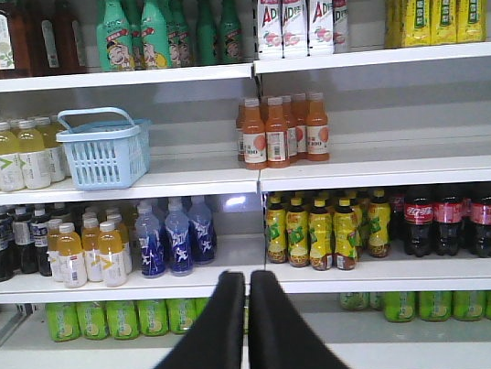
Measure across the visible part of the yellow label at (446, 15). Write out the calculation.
Physical span ≈ 5.6 cm
Edge pixels: (432, 15), (455, 15)
Apparent span = 455 − 432 = 23 px
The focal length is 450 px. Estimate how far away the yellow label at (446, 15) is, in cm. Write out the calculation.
Depth = focal length × physical span ÷ apparent span = 450 × 5.6 ÷ 23 = 109.6 cm
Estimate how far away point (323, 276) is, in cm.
108.9
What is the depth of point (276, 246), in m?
1.152
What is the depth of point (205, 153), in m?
1.501
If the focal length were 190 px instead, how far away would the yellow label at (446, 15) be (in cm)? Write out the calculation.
Depth = focal length × physical span ÷ apparent span = 190 × 5.6 ÷ 23 = 46.3 cm
